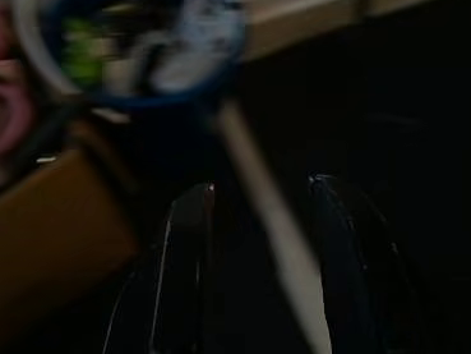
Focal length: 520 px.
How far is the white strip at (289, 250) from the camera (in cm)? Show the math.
Real size ≈ 5.7 cm
Opposite edges: (274, 256), (306, 244)
Apparent size = √((306 − 274)² + (256 − 244)²) = 34 px
Depth = focal length × real size / apparent size = 520 × 5.7 / 34 = 87.2 cm
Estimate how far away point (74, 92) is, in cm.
68.0
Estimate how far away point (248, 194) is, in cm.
91.9
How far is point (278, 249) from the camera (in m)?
0.857
